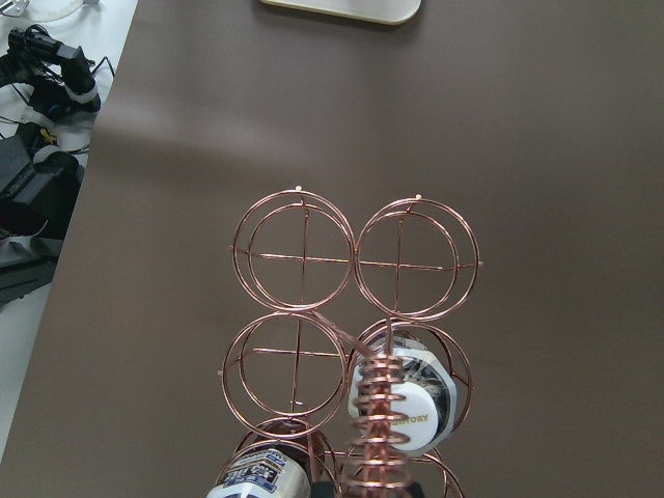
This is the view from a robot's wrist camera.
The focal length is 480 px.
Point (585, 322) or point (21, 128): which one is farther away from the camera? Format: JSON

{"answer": "point (21, 128)"}

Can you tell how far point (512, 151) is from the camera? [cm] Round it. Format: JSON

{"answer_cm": 59}

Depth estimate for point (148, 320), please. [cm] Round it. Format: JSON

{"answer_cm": 57}

